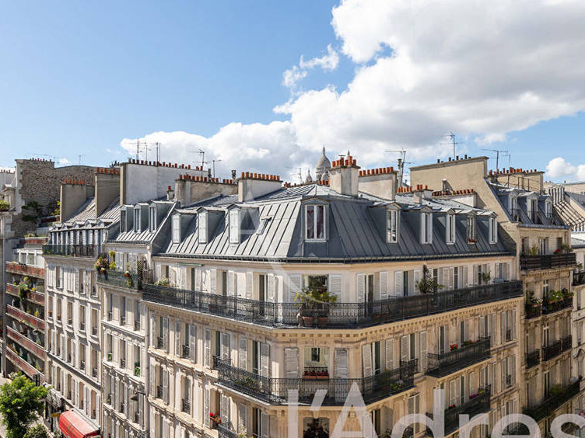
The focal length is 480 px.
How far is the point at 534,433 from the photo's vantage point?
28919 mm

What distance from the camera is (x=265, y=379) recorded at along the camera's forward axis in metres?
17.5

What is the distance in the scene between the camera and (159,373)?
24.6m

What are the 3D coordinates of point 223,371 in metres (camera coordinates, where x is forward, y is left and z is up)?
(19.23, 2.85, -6.32)

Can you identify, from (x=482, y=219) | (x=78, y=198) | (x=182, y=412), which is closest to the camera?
(x=182, y=412)

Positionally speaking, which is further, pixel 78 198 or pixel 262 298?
pixel 78 198

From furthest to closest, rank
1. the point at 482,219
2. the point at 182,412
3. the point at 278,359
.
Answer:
the point at 482,219, the point at 182,412, the point at 278,359

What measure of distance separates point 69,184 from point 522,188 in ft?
122

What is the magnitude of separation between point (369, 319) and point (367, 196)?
335 inches

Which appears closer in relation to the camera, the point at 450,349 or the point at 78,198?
the point at 450,349

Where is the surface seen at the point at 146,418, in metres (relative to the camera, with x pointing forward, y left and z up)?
(25.29, 8.02, -10.97)

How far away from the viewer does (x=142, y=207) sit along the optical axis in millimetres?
28290

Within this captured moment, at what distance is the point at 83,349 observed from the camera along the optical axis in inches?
1323

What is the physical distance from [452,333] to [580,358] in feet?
62.3

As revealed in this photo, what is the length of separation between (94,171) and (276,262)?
1547 inches

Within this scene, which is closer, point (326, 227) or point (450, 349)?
point (326, 227)

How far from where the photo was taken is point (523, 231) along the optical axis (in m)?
28.8

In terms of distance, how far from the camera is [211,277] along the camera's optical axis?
21455 millimetres

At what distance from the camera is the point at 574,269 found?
3509cm

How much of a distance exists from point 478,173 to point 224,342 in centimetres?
1916

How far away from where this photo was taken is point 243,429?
63.2ft

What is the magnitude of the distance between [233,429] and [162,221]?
1251 cm

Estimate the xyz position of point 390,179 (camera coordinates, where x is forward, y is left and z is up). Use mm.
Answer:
(25731, -5137, 2032)
